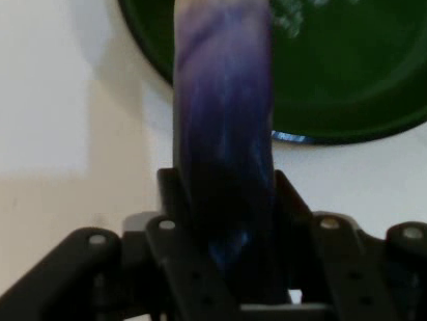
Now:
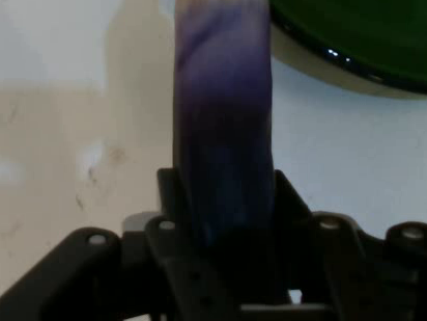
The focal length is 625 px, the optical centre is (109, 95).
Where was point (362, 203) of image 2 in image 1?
hidden
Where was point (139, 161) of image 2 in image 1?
[115, 225]
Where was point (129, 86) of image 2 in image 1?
[101, 168]
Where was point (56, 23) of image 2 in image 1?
[40, 126]
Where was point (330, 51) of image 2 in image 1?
hidden
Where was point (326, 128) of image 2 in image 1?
hidden
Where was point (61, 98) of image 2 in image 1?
[50, 183]
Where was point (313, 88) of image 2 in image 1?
hidden
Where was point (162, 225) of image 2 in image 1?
on the gripper
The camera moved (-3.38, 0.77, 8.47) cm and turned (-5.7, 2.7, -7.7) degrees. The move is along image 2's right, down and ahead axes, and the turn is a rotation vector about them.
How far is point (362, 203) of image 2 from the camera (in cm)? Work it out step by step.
Same point in image 1: hidden, so can't triangulate
Depth by eye: about 27.7 cm
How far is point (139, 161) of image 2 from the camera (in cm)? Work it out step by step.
Same point in image 1: (115, 225)
Lens distortion: small
Corrected for the turn = (115, 225) rotated by (5.7, -2.7, 7.7) degrees = (73, 159)
Disparity in x = 73 - 139 = -66 px
Pixels from centre = 73 - 109 = -36 px
Depth = (focal length * move right - pixels from centre * move ahead) / disparity = (625 * (-3.38) - (-36) * 8.47) / (-66) = (-2112.5 - (-304.92)) / (-66) = -1807.58 / (-66) = 27.4 cm
